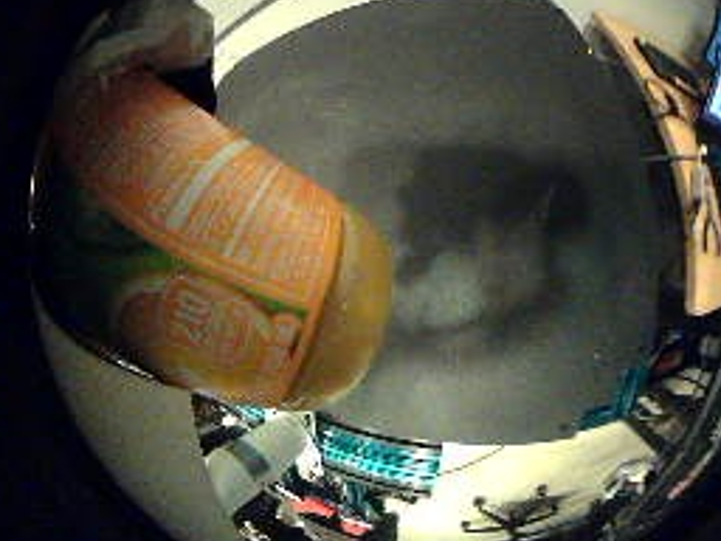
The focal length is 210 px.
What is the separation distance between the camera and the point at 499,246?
188 millimetres

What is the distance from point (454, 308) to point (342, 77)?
0.417 metres

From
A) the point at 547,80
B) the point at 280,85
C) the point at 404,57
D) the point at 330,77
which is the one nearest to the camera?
the point at 547,80

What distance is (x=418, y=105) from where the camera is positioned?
0.231 m

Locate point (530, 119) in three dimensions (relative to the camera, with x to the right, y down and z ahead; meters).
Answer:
(0.201, -0.182, 0.165)

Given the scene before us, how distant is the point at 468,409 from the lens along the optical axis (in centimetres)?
19.4

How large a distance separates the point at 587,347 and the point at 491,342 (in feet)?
0.368

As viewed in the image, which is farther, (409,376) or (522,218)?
(409,376)

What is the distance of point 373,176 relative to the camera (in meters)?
0.252

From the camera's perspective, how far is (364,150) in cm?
26.0

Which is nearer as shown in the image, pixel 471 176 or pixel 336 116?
pixel 471 176

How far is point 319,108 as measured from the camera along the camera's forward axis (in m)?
0.305

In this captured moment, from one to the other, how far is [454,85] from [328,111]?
8.07 inches

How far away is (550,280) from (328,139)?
34.5 cm

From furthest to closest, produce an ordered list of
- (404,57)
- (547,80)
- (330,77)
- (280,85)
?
1. (280,85)
2. (330,77)
3. (404,57)
4. (547,80)

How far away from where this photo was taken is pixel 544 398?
159 mm

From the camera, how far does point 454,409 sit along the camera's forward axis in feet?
0.658

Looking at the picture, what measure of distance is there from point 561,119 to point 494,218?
174mm

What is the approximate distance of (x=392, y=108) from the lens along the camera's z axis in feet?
0.812

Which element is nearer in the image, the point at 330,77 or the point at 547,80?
the point at 547,80

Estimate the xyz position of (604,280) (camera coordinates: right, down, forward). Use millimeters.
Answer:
(248, 25, 133)

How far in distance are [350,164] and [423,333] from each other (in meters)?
0.228

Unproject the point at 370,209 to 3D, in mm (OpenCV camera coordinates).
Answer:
(11, -72, 251)
